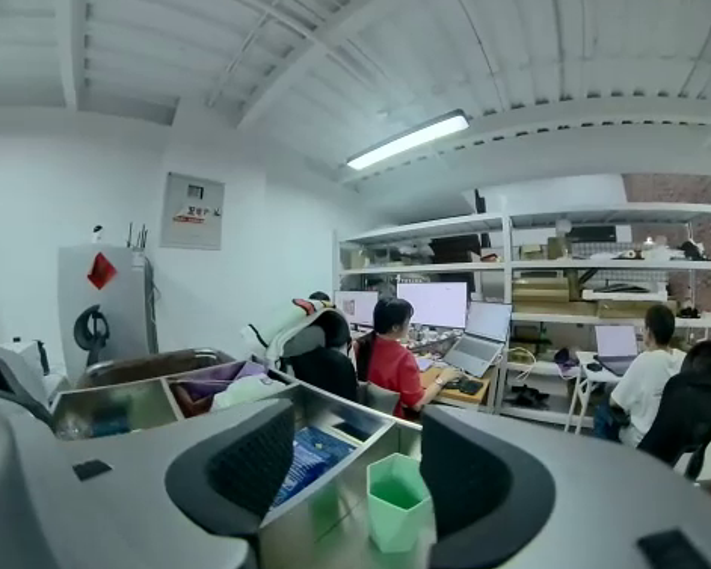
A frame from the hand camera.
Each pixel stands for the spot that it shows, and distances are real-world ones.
the spot at (302,210) to the spot at (443,378) straight line ... 2.29 metres
range to the spot at (403,159) ... 2.65 metres
d(the spot at (313,101), the spot at (426,349)) ... 2.29 metres
nearer of the spot at (443,378) and the spot at (313,101) ... the spot at (443,378)
straight-line distance the spot at (198,228) to the spot at (308,231) ... 1.30 metres
viewer distance to the spot at (302,210) ... 2.59 metres
